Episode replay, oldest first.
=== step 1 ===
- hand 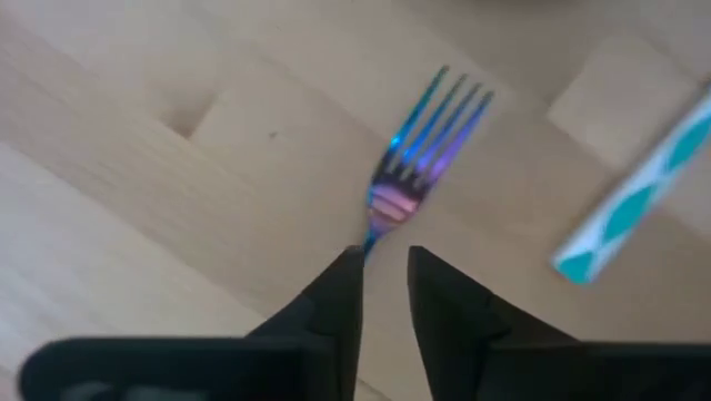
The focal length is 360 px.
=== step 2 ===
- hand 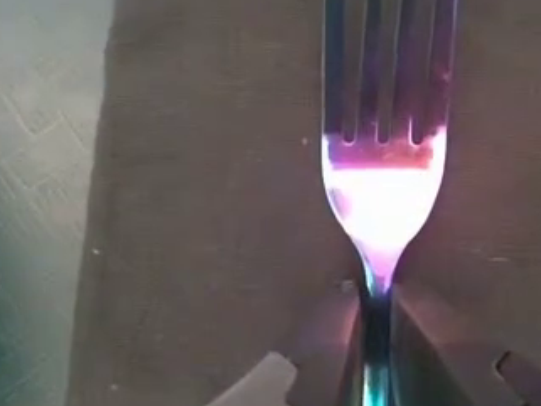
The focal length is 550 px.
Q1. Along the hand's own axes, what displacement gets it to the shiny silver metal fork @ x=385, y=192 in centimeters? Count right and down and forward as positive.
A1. (+0.1, -2.5, +0.0)

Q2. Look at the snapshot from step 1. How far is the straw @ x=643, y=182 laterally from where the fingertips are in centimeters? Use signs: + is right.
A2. +9.9

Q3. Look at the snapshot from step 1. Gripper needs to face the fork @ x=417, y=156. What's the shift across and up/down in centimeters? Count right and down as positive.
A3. (+1.4, -2.3)

